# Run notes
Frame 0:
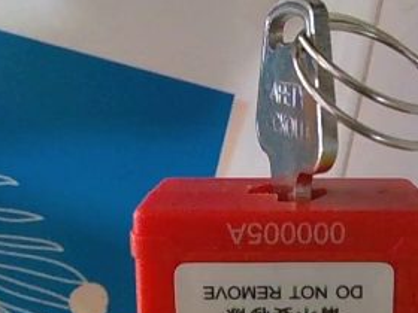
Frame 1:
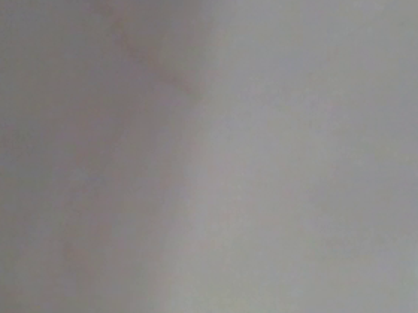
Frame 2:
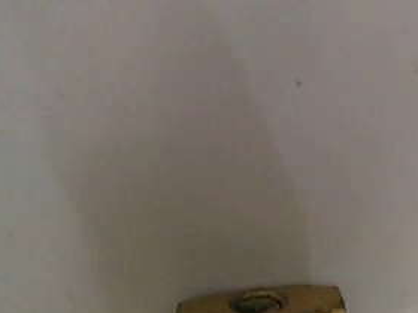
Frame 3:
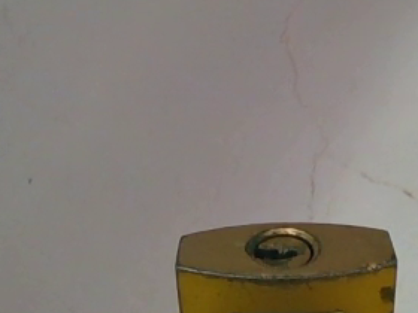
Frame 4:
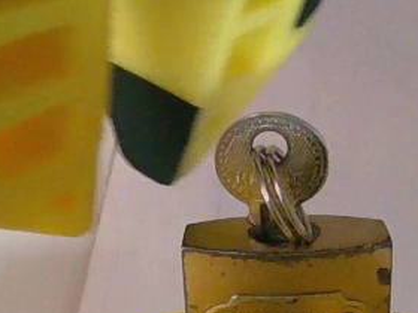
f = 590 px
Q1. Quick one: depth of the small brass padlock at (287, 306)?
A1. Somewhere near 8.0cm.

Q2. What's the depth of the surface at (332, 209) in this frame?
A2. I'd say 29.6cm.

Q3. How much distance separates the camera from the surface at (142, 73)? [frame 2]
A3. I'd estimate 10.3cm.

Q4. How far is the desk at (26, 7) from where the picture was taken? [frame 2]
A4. I'd estimate 10.1cm.

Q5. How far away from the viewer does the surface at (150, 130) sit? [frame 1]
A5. About 30.5cm from the camera.

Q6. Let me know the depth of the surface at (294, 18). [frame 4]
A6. It's 9.3cm away.

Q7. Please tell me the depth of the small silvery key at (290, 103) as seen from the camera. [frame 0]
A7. Estimated at 7.8cm.

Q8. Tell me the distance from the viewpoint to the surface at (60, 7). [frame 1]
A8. Close to 33.0cm.

